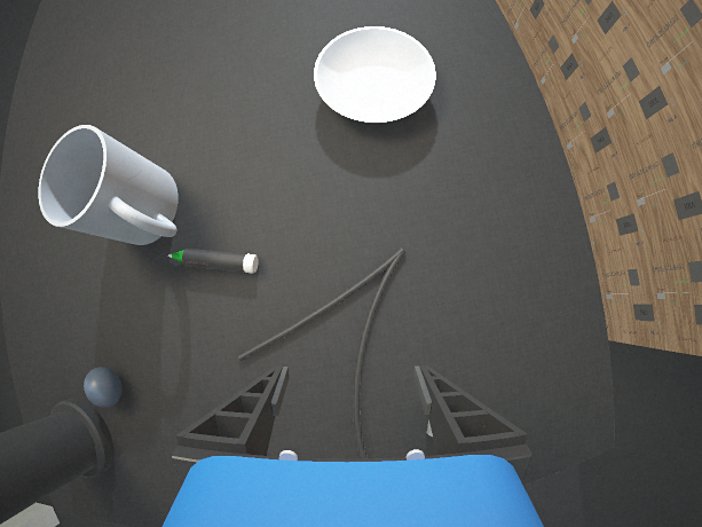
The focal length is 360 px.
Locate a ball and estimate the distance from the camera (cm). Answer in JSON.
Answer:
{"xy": [102, 387], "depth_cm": 26.7}

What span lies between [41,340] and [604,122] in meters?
0.921

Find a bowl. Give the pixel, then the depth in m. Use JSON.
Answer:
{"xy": [375, 75], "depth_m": 0.307}

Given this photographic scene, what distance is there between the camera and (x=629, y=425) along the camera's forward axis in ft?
2.975

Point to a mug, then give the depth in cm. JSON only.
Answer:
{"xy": [117, 183], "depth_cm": 22.1}

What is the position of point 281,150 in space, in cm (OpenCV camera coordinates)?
(-6.2, -10.0, 31.0)

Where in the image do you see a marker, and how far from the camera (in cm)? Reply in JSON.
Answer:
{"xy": [217, 260], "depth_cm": 28.9}

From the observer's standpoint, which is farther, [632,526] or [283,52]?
[632,526]

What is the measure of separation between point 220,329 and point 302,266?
92 mm

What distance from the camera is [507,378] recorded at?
28.2 centimetres

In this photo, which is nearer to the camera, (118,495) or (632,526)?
(118,495)

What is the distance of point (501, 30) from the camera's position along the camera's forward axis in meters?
0.309

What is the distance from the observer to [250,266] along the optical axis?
287mm

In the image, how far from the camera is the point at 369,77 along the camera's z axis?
0.307 meters

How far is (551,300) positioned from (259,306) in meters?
0.253

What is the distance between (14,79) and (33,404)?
2066 mm

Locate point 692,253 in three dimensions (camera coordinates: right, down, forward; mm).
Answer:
(513, -15, 378)

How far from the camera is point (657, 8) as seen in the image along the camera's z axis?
11.50 inches

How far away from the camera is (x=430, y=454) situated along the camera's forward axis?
0.919 feet

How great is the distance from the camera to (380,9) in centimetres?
31.8
